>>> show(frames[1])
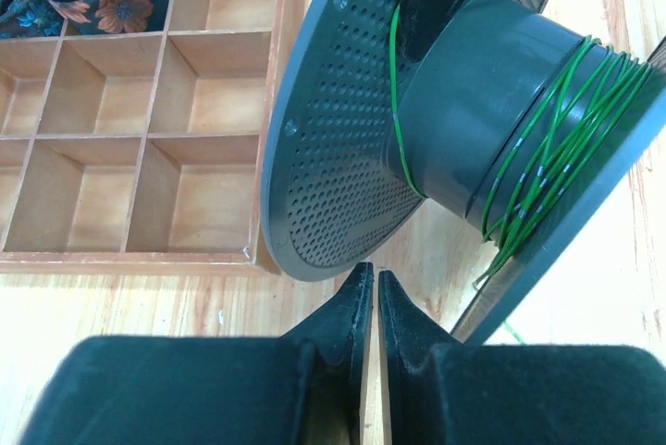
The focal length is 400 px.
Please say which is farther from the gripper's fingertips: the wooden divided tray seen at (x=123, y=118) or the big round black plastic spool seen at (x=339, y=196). The wooden divided tray.
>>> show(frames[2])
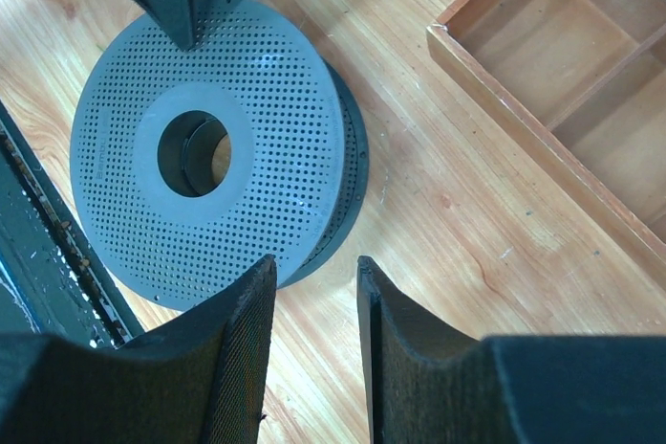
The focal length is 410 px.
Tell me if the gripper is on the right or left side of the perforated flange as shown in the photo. Right.
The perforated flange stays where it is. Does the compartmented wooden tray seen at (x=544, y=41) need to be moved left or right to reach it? Left.
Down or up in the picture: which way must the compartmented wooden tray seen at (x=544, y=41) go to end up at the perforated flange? Down.
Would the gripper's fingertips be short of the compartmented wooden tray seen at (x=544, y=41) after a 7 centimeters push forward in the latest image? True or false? True.
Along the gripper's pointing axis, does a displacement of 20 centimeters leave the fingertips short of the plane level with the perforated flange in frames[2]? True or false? False.
